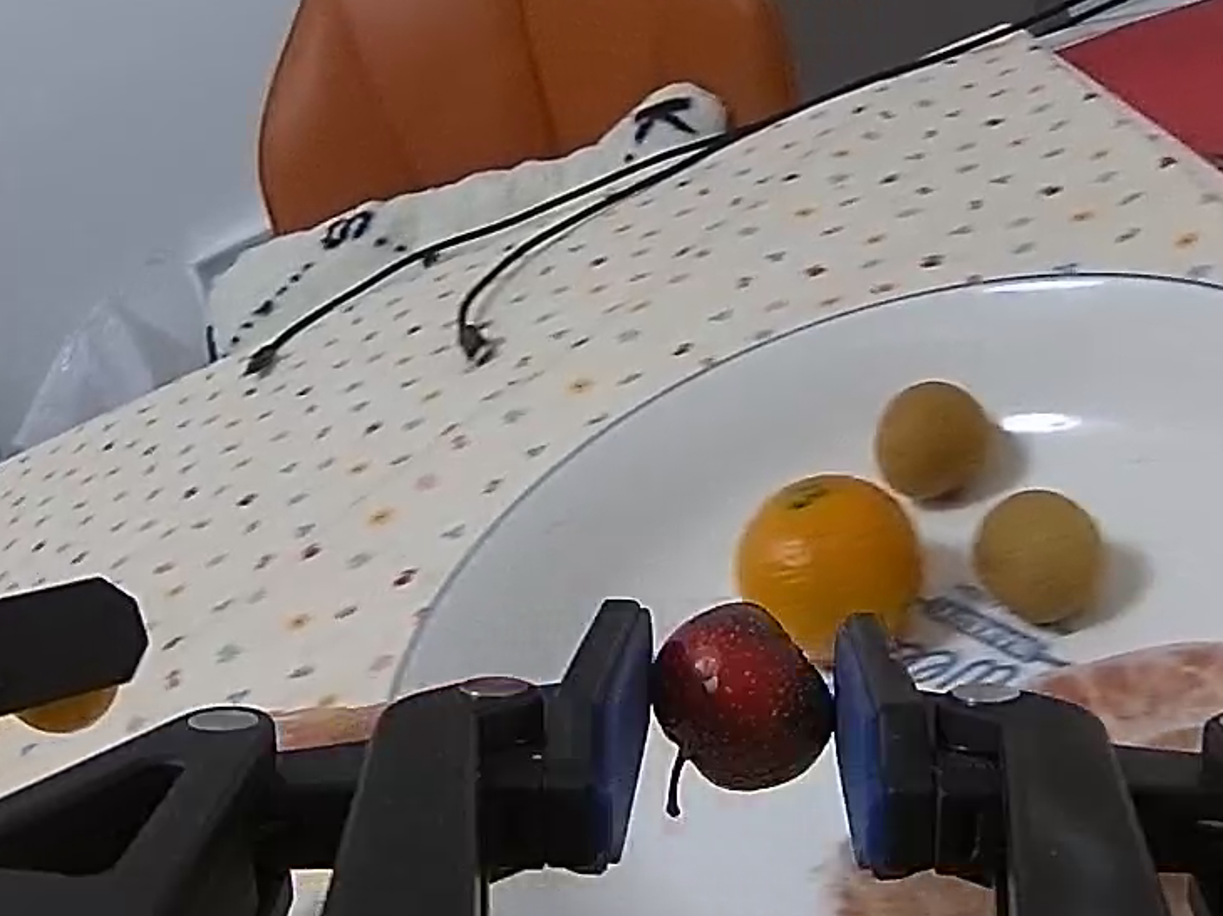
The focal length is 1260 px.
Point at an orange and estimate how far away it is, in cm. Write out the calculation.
Pixel: (831, 548)
Endpoints: (765, 500), (900, 620)
Size in the image = √((900 - 765)² + (620 - 500)²) = 181 px
Actual size ≈ 3.7 cm
Distance = focal length × actual size / size in the image = 1260 × 3.7 / 181 = 25.8 cm
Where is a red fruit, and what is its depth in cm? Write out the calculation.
Pixel: (737, 692)
Endpoints: (672, 739), (806, 660)
Size in the image = √((806 - 672)² + (739 - 660)²) = 156 px
Actual size ≈ 1.6 cm
Distance = focal length × actual size / size in the image = 1260 × 1.6 / 156 = 12.9 cm
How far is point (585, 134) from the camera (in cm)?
100.5
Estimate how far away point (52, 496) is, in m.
0.53
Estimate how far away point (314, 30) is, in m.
1.01
